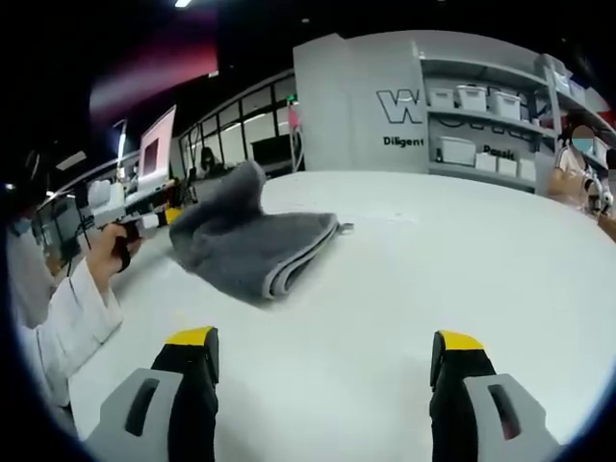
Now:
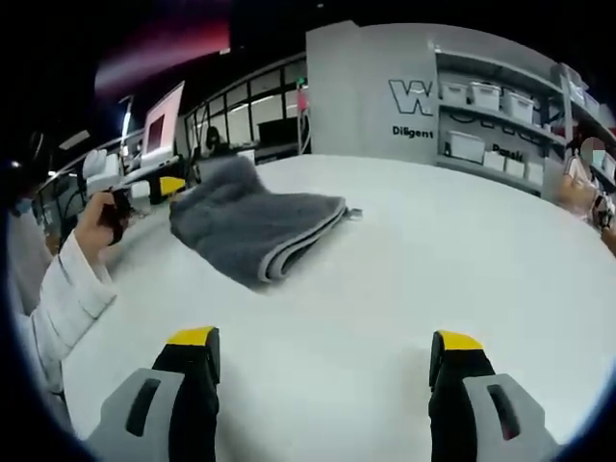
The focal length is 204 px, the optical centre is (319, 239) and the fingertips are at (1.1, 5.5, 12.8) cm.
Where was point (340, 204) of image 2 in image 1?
[332, 220]
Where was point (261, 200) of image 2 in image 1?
[258, 220]
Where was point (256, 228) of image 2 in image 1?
[256, 247]
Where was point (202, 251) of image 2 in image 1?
[204, 273]
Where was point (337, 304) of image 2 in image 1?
[336, 317]
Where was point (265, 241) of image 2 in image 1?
[266, 259]
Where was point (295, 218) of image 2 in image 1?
[292, 236]
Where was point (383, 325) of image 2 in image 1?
[381, 336]
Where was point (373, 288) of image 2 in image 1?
[369, 300]
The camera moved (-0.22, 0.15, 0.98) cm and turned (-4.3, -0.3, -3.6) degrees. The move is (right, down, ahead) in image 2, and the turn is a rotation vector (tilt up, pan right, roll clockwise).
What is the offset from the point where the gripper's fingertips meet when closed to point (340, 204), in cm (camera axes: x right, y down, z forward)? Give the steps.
In image 1: (332, 220)
Lens distortion: small
Corrected for the turn = (332, 220) rotated by (4.3, 0.3, 3.6) degrees = (335, 205)
Parallax in x = 335 - 340 = -5 px, too small to triangulate
Depth by eye: about 26.8 cm
Right of the camera = (x - centre x) * depth / focal length = (340 - 319) * 26.8 / 204 = 2.8 cm
Down from the camera = (y - centre y) * depth / focal length = (204 - 239) * 26.8 / 204 = -4.6 cm
From the fingertips = (right, down, depth) - fingertips = (2.8, -4.6, 26.8) - (1.1, 5.5, 12.8) = (1.7, -10.1, 14.0) cm
Between the fingers? no
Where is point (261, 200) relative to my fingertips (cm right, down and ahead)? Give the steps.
In image 1: (258, 220)
Lens distortion: small
Corrected for the turn = (258, 220) rotated by (4.3, 0.3, 3.6) degrees = (260, 201)
Parallax in x = 260 - 261 = -1 px, too small to triangulate
Depth by eye: about 32.7 cm
Right of the camera: about -9.8 cm
Down from the camera: about -6.5 cm
From the fingertips = (right, down, depth) - fingertips = (-9.8, -6.5, 32.7) - (1.1, 5.5, 12.8) = (-10.9, -12.0, 19.9) cm
Between the fingers? no
